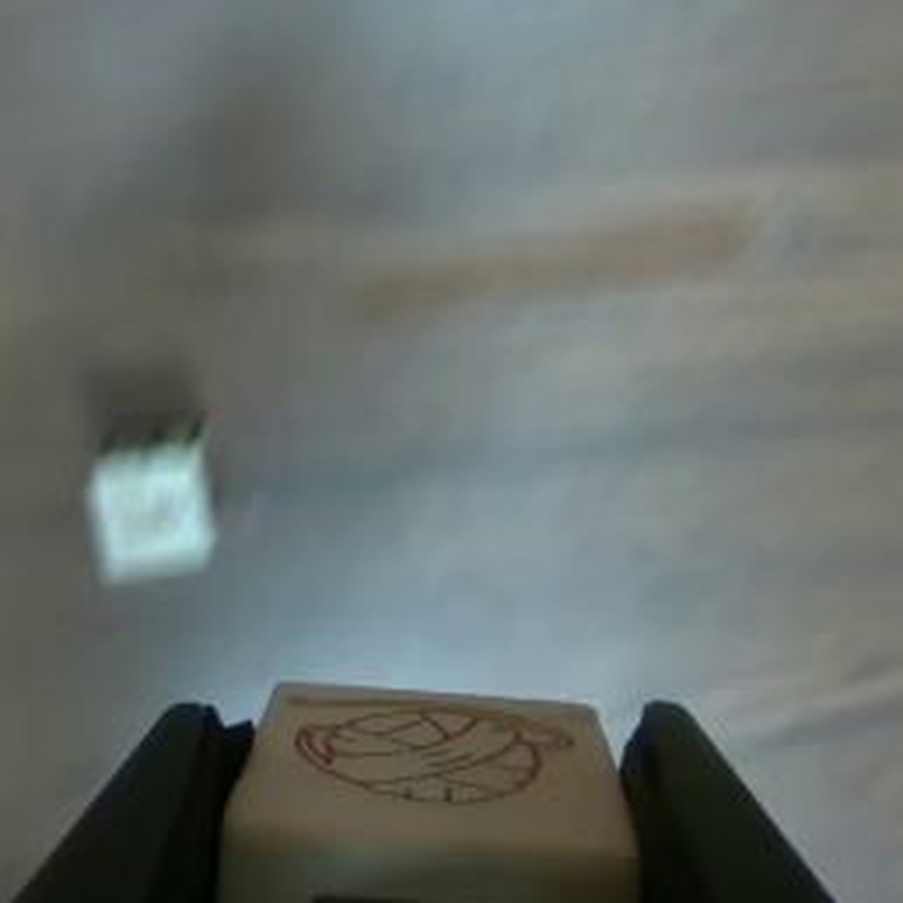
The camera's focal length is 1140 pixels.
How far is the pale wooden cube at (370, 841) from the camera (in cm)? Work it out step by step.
Real size ~ 2.8 cm
Endpoints: (226, 839), (635, 845)
Size in the image = sqrt((635 - 226)**2 + (845 - 839)**2) = 409 px
Depth = focal length * real size / size in the image = 1140 * 2.8 / 409 = 7.8 cm
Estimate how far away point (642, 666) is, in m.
0.361
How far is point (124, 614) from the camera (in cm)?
34.8
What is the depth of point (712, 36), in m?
0.313
